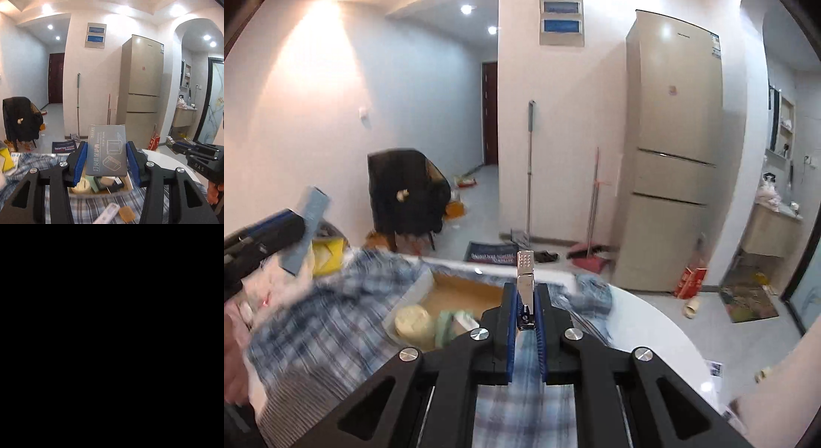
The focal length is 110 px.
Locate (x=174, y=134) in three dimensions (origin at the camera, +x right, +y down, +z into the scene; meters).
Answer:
(1.636, 0.570, 2.399)

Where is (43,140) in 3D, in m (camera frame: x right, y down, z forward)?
(-1.308, 0.541, 1.655)

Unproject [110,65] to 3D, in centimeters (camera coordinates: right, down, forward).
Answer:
(-1.8, -78.8, 165.5)

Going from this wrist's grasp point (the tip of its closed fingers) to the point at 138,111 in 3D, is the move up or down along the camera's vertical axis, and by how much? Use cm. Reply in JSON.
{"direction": "up", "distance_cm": 5.3}

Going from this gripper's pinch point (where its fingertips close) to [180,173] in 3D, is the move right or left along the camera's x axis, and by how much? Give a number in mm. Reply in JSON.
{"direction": "right", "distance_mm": 62}

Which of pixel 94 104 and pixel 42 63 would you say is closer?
pixel 94 104

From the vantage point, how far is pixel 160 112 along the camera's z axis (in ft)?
5.882

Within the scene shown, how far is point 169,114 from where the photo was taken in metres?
1.715

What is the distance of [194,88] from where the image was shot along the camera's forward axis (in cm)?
207.3

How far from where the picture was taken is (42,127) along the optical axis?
1.965 metres

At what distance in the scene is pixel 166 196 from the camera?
28.7 centimetres

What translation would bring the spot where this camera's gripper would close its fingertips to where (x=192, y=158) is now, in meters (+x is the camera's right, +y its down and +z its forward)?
(0.147, 0.037, 0.002)

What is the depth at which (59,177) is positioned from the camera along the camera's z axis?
58mm

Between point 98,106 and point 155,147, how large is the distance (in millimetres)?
1284

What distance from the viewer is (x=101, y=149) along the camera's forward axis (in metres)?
0.119

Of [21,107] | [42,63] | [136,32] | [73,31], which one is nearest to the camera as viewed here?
[21,107]

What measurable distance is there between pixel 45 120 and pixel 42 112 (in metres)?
0.550

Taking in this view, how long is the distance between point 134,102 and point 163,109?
687 millimetres

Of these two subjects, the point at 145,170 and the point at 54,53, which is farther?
the point at 54,53

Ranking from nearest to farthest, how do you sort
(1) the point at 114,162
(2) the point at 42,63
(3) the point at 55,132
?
(1) the point at 114,162, (3) the point at 55,132, (2) the point at 42,63

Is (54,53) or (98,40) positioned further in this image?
(54,53)

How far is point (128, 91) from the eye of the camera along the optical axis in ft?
4.516

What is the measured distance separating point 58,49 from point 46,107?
2.471 m

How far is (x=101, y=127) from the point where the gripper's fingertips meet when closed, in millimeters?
23

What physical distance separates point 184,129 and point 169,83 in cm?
156.9

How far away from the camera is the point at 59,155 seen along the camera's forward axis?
474mm

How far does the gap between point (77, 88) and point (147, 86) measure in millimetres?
1066
